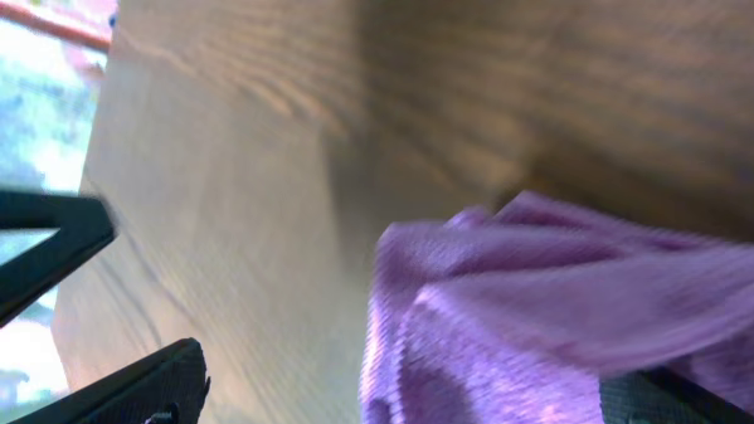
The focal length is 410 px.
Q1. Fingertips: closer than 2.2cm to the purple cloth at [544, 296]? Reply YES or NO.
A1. NO.

